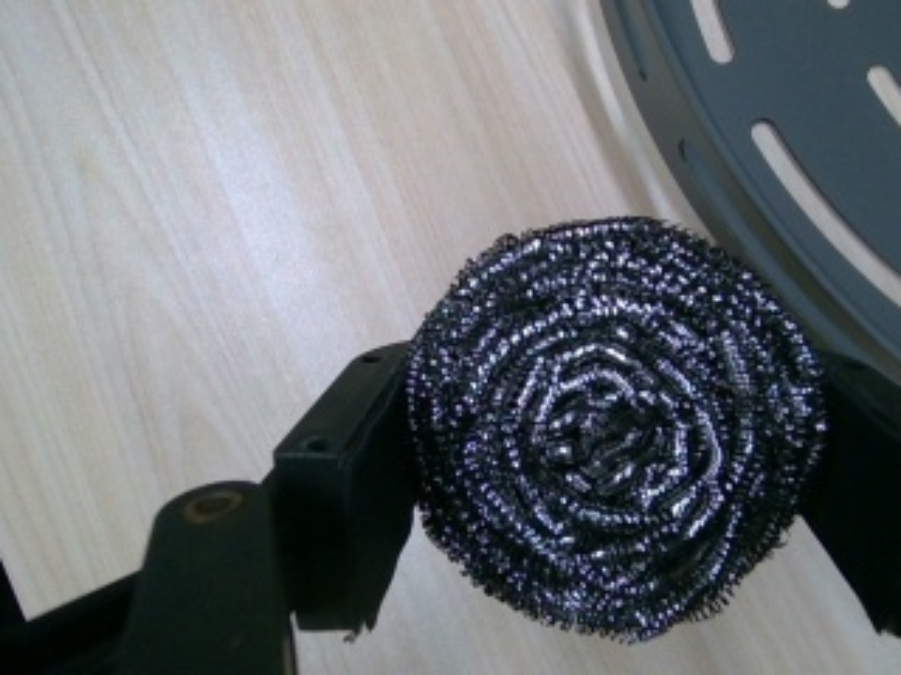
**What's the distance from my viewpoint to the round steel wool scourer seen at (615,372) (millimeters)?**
~78 millimeters

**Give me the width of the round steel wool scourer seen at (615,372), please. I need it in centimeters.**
~5.5 centimeters

